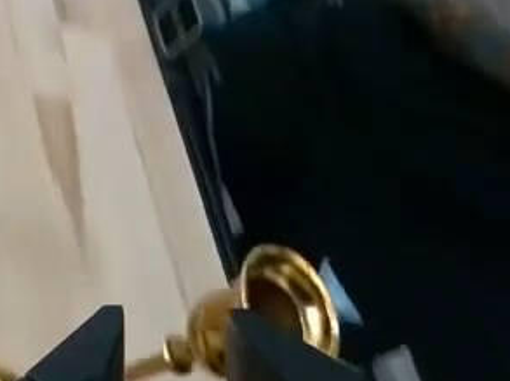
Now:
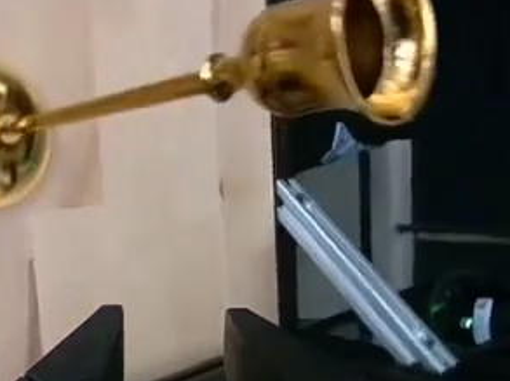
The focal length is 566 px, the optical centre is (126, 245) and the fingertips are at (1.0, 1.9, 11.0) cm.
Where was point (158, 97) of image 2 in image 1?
[132, 375]
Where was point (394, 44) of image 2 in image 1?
[303, 311]
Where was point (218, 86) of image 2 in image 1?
[176, 364]
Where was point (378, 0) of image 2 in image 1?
[280, 282]
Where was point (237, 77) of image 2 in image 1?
[190, 354]
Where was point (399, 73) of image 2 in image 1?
[314, 333]
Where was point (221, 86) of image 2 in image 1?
[179, 363]
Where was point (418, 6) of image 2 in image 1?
[310, 279]
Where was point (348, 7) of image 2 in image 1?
[256, 292]
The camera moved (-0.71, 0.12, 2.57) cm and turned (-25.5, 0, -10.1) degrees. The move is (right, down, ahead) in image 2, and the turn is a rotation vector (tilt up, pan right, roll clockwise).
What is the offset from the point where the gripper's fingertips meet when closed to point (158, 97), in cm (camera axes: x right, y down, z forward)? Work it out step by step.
Match in image 1: (132, 375)
Lens distortion: small
With the camera's turn undone = (132, 375) rotated by (25.5, 0, 10.1) degrees = (132, 119)
Disparity in x = 132 - 158 = -26 px
Pixels from centre = 132 - 126 = 6 px
Depth = (focal length * move right - pixels from centre * move ahead) / disparity = (566 * (-0.71) - 6 * 2.57) / (-26) = (-401.86 - 15.42) / (-26) = -417.28 / (-26) = 16.0 cm
Right of the camera = (x - centre x) * depth / focal length = (158 - 126) * 16.0 / 566 = 0.9 cm
Down from the camera = (y - centre y) * depth / focal length = (97 - 245) * 16.0 / 566 = -4.2 cm
Offset = (right, down, depth) - fingertips = (0.9, -4.2, 16.0) - (1.0, 1.9, 11.0) = (-0.1, -6.1, 5.0) cm
Between the fingers? no
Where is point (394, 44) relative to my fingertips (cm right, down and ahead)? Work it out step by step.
Match in image 1: (303, 311)
Lens distortion: small
With the camera's turn undone = (303, 311) rotated by (25.5, 0, 10.1) degrees = (318, 86)
Disparity in x = 318 - 394 = -76 px
Pixels from centre = 318 - 126 = 192 px
Depth = (focal length * move right - pixels from centre * move ahead) / disparity = (566 * (-0.71) - 192 * 2.57) / (-76) = (-401.86 - 493.44) / (-76) = -895.3 / (-76) = 11.8 cm
Right of the camera = (x - centre x) * depth / focal length = (394 - 126) * 11.8 / 566 = 5.6 cm
Down from the camera = (y - centre y) * depth / focal length = (44 - 245) * 11.8 / 566 = -4.2 cm
Offset = (right, down, depth) - fingertips = (5.6, -4.2, 11.8) - (1.0, 1.9, 11.0) = (4.6, -6.1, 0.8) cm
Between the fingers? no
